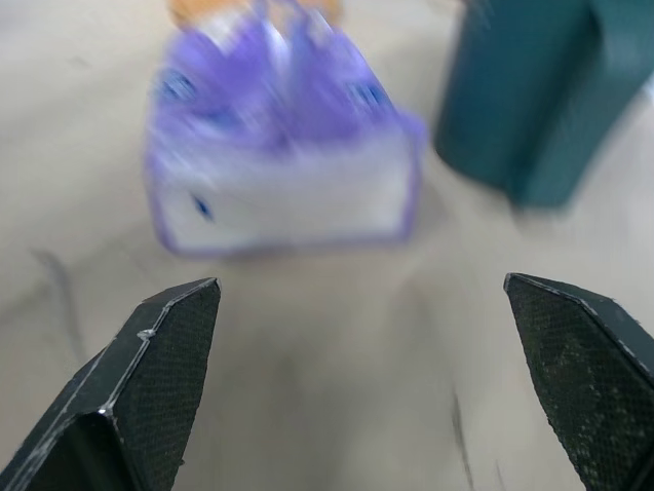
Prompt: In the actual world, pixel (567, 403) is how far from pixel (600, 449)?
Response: 9 millimetres

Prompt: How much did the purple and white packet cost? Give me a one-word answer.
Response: Unknown

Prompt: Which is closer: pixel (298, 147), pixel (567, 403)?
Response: pixel (567, 403)

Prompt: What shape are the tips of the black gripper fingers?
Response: They are angular wedges with flat faces that narrow toward the top.

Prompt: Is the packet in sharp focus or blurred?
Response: Blurred, as if by motion

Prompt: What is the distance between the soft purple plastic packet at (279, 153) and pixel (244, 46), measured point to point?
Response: 58 millimetres

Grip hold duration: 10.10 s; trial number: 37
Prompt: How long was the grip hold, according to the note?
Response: The grip hold lasted 10.10 s.

